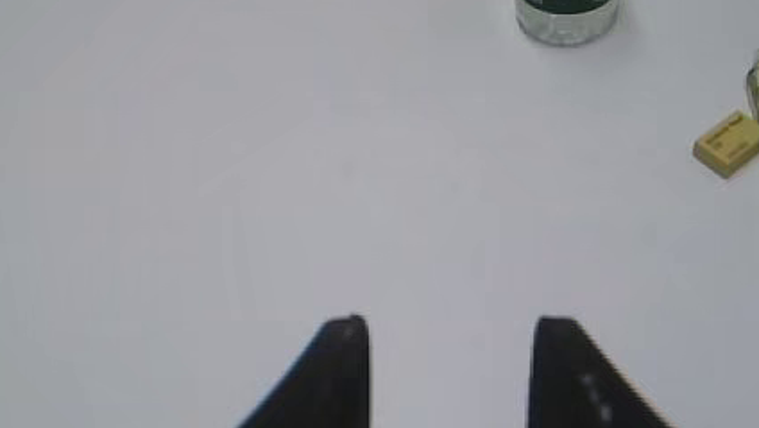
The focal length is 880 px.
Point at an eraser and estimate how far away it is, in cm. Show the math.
Position in the image: (724, 149)
Opposite edges: (705, 163), (757, 122)
Span in pixels = sqrt((757 - 705)^2 + (163 - 122)^2) = 66 px
Actual span: about 3.5 cm
Depth = focal length * actual span / span in pixels = 880 * 3.5 / 66 = 46.7 cm
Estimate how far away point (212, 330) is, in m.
0.397
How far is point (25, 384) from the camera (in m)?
0.386
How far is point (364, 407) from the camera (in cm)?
11.0
